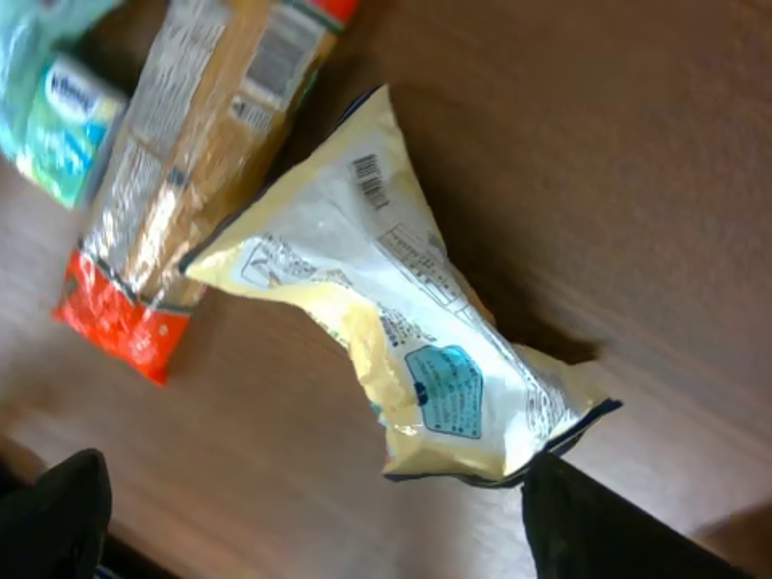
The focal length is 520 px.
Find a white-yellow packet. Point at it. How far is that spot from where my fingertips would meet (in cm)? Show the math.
Where the fingertips would meet: at (312, 479), depth ≈ 9.5 cm
White-yellow packet: at (330, 250), depth ≈ 23.4 cm
Forward = object depth - fingertip depth = 23.4 - 9.5 = 13.9 cm
Right of the fingertips ≈ 0.8 cm
Down from the fingertips ≈ -5.2 cm
Total distance = √(forward² + right² + down²) = √(13.9² + 0.8² + (-5.2)²) = 14.9 cm
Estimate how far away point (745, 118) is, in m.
0.238
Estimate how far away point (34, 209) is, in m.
0.354
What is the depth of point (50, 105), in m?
0.293
